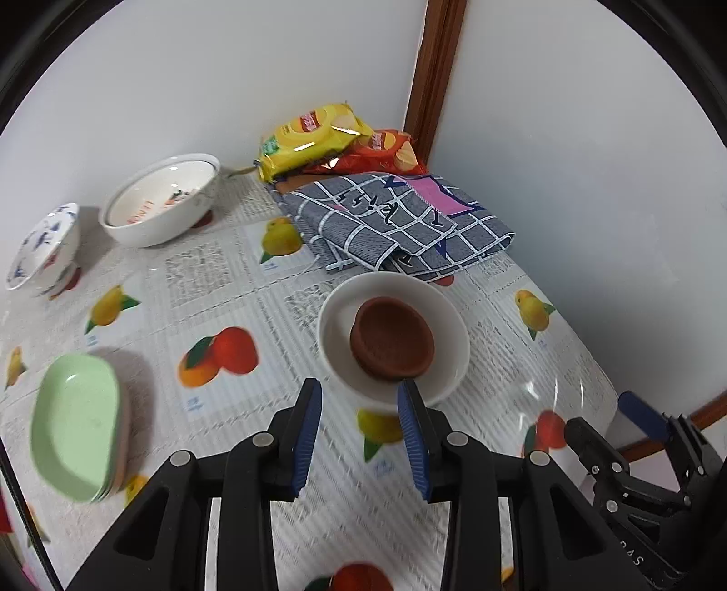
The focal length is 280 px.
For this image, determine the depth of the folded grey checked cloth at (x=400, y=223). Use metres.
Around 0.339 m.
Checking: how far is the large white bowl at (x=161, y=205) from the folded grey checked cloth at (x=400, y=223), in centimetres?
Around 37.3 cm.
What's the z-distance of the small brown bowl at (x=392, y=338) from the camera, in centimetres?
Around 22.1 cm.
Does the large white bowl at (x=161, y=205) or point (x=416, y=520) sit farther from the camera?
The large white bowl at (x=161, y=205).
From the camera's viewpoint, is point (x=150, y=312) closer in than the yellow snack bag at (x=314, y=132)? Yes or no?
Yes.
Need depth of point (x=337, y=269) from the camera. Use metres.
Around 0.305 m.
